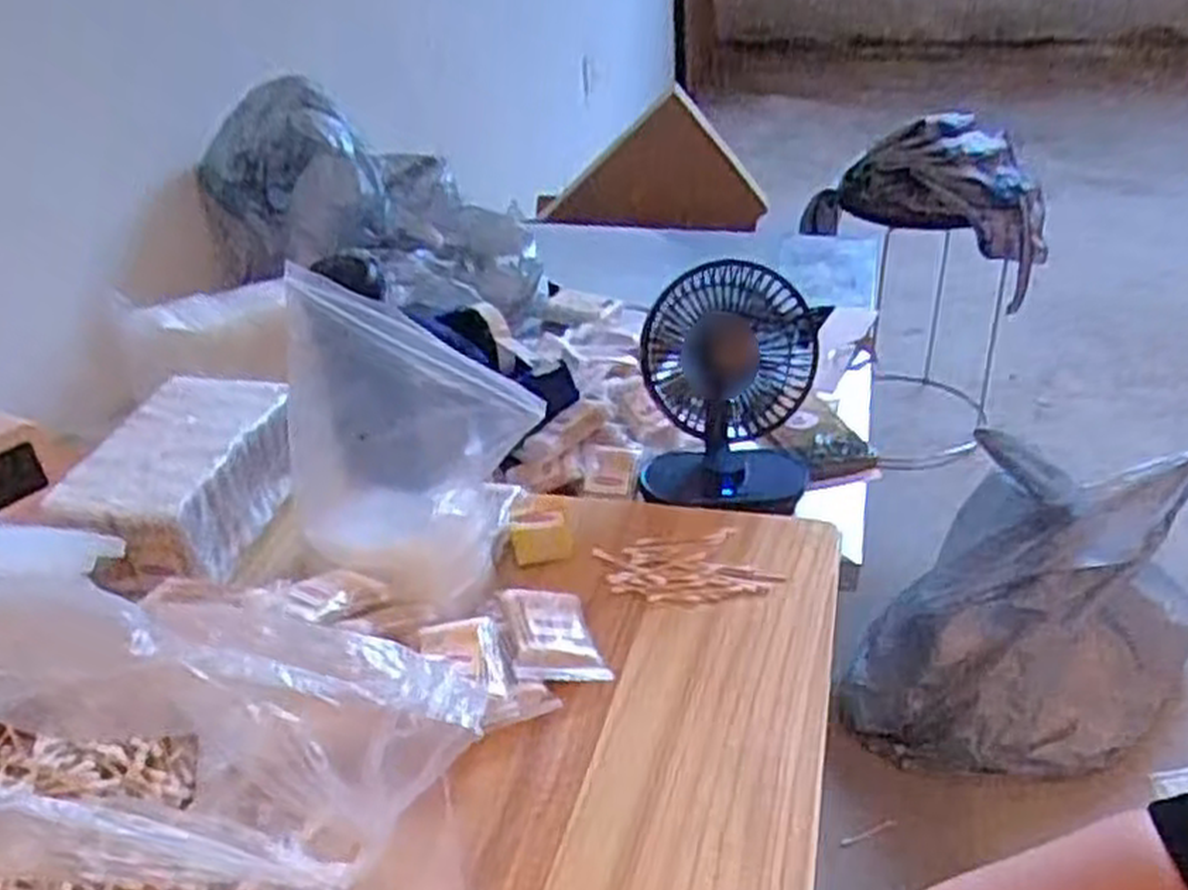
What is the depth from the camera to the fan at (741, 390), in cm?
90.0
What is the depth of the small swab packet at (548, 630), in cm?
67.9
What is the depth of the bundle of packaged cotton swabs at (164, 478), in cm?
79.6
